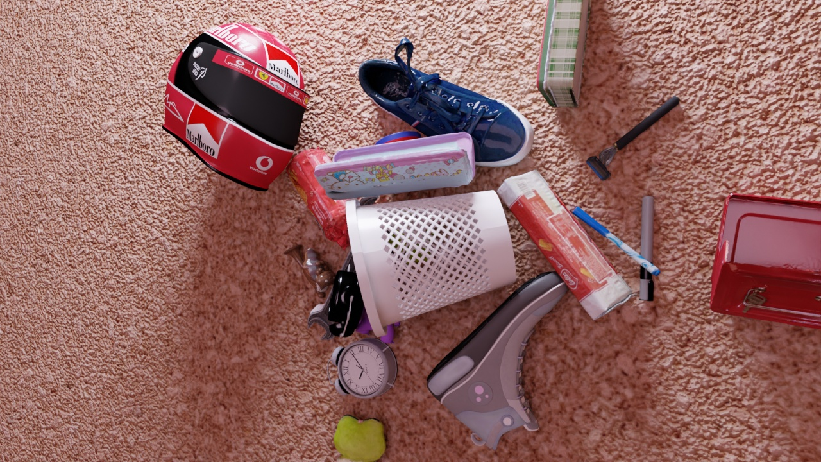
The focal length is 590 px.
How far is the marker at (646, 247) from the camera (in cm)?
79.2
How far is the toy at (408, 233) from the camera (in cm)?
92.7
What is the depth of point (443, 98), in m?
0.807
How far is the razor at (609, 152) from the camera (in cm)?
80.5
